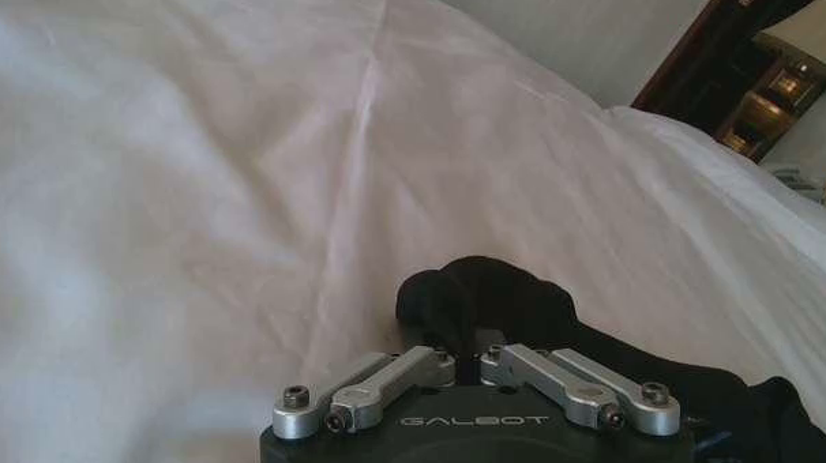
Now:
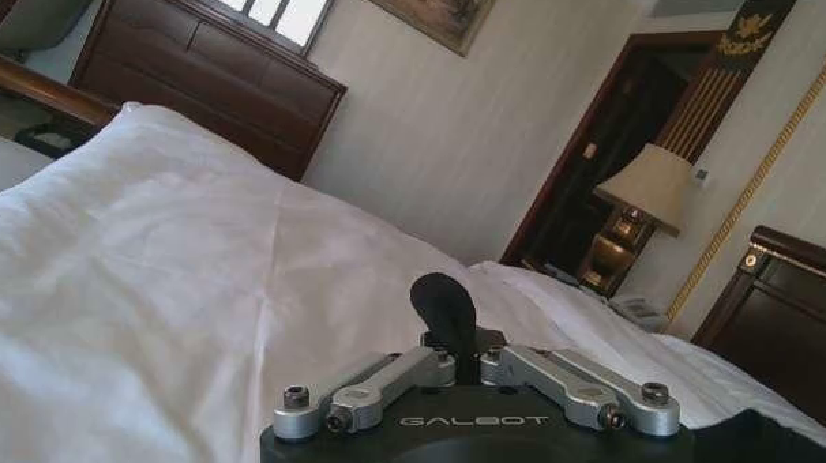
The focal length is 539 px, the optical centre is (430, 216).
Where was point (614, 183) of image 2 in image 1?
[787, 25]
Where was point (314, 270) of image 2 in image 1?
[432, 55]
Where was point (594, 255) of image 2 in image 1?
[741, 116]
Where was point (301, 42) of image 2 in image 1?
out of view
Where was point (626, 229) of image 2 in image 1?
[789, 86]
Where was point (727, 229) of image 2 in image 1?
out of view
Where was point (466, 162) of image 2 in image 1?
[593, 6]
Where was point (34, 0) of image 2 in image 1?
out of view
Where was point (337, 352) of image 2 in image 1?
[466, 139]
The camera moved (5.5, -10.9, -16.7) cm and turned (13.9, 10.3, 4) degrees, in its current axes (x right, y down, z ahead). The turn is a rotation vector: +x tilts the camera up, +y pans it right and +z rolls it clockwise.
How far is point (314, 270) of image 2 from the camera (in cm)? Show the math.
Same point in image 1: (432, 55)
Lens distortion: small
With the camera's turn undone = (432, 55) rotated by (-13.9, -10.3, -4) degrees = (329, 193)
Disparity in y = 193 − 270 = -77 px
Pixels from centre = 193 − 216 = -23 px
Depth = (focal length × move down − pixels from centre × move ahead) / disparity = (539 × (-10.9) − (-23) × (-16.7)) / (-77) = (-5875.1 − 384.1) / (-77) = -6259.2 / (-77) = 81.3 cm
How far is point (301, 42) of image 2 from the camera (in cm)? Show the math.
Same point in image 1: out of view, so can't triangulate
Estimated depth ≈ 309.2 cm
